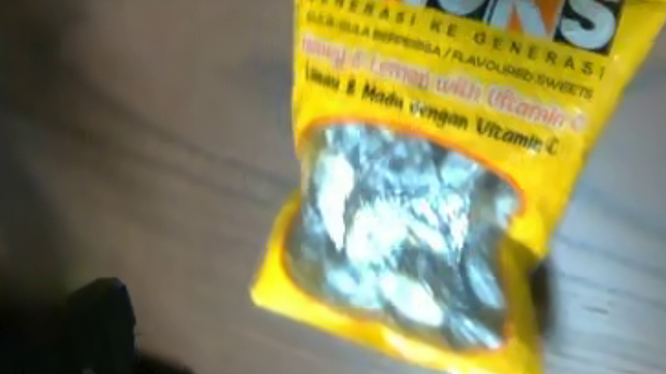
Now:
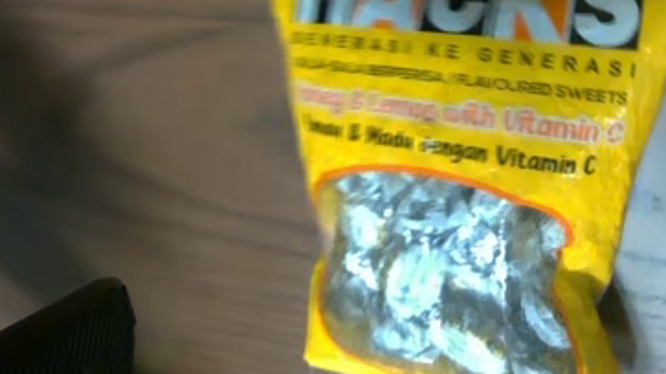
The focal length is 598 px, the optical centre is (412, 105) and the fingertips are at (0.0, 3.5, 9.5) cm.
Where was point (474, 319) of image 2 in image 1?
[426, 270]
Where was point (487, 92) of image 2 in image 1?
[476, 70]
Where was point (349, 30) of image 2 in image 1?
out of view
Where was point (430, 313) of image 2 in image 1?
[388, 260]
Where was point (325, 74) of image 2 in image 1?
[332, 31]
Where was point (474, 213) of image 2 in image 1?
[442, 176]
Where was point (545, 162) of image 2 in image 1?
[518, 137]
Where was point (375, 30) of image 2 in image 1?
[385, 0]
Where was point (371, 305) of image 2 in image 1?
[331, 249]
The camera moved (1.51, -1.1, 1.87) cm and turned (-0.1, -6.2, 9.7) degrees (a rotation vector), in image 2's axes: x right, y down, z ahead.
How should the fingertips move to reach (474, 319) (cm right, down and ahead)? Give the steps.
Same point in image 1: (426, 270)
Lens distortion: small
Corrected for the turn = (426, 270) rotated by (0.1, 6.2, -9.7) degrees = (519, 260)
Parallax in y = 260 - 319 = -59 px
Pixels from centre = 260 - 105 = 155 px
Depth = (focal length * move down - pixels from centre * move ahead) / parallax = (598 * (-1.1) - 155 * 1.87) / (-59) = (-657.8 - 289.85) / (-59) = -947.65 / (-59) = 16.1 cm
Right of the camera = (x - centre x) * depth / focal length = (474 - 412) * 16.1 / 598 = 1.7 cm
Down from the camera = (y - centre y) * depth / focal length = (319 - 105) * 16.1 / 598 = 5.8 cm
From the fingertips = (right, down, depth) - fingertips = (1.7, 5.8, 16.1) - (0.0, 3.5, 9.5) = (1.7, 2.3, 6.6) cm
Is that point where the fingertips would close? no
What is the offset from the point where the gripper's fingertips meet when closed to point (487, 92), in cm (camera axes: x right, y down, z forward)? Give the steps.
Same point in image 1: (476, 70)
Lens distortion: small
Corrected for the turn = (476, 70) rotated by (0.1, 6.2, -9.7) degrees = (535, 52)
Parallax in x = 535 - 487 = 48 px
Pixels from centre = 535 - 412 = 123 px
Depth = (focal length * move right - pixels from centre * move ahead) / parallax = (598 * 1.51 - 123 * 1.87) / 48 = (902.98 - 230.01) / 48 = 672.97 / 48 = 14.0 cm
Right of the camera = (x - centre x) * depth / focal length = (487 - 412) * 14.0 / 598 = 1.8 cm
Down from the camera = (y - centre y) * depth / focal length = (92 - 105) * 14.0 / 598 = -0.3 cm
From the fingertips = (right, down, depth) - fingertips = (1.8, -0.3, 14.0) - (0.0, 3.5, 9.5) = (1.8, -3.8, 4.5) cm
Is that point where the fingertips would close? no
